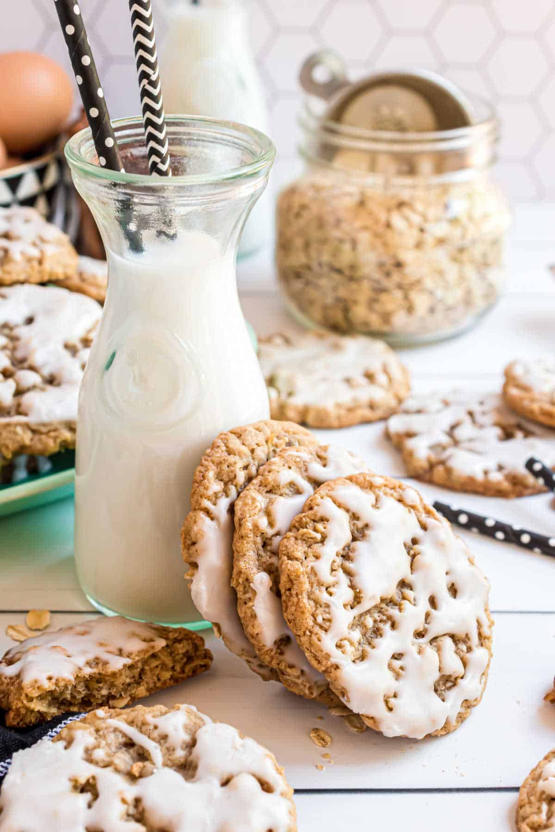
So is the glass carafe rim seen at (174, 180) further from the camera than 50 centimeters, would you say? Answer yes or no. No.
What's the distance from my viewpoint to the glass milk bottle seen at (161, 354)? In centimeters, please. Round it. Close to 41 centimeters.
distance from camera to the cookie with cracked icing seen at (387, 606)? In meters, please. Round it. Looks like 0.40 meters.
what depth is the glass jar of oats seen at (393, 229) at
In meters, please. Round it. 0.56 meters from the camera.
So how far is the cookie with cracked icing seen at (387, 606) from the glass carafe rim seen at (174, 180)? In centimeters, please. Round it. Close to 14 centimeters.
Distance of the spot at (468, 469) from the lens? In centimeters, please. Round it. Somewhere near 50 centimeters.
